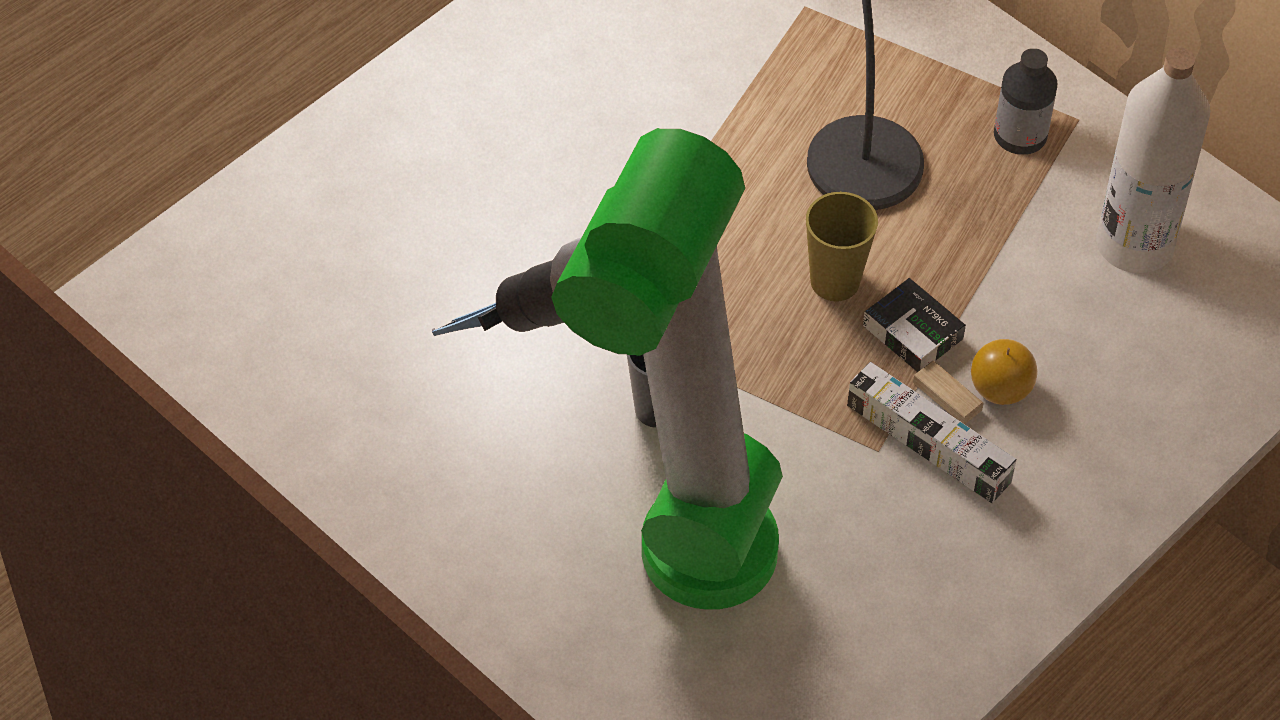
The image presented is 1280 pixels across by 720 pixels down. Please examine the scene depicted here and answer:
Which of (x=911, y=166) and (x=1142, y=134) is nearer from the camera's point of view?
(x=1142, y=134)

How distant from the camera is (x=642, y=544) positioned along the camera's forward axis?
3.05 metres

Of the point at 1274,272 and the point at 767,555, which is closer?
the point at 767,555

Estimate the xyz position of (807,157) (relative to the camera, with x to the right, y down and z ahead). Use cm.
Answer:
(19.0, -23.0, 337.3)

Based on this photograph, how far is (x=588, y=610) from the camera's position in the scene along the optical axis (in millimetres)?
3044

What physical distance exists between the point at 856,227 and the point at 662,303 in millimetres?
642

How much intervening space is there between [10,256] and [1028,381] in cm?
106.7

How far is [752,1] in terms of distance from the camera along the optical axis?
11.575 ft

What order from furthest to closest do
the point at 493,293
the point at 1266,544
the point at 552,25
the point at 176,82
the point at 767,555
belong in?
the point at 176,82, the point at 1266,544, the point at 552,25, the point at 493,293, the point at 767,555

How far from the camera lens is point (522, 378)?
321.0cm

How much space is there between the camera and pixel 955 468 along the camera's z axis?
3126 mm

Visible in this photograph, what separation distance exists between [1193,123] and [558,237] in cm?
71.0

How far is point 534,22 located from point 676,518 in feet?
2.64

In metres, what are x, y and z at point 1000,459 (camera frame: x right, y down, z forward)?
(0.376, 0.104, 3.101)

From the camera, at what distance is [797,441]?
3167 millimetres

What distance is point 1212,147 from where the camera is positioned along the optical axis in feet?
11.79

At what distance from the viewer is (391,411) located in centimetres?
318.3
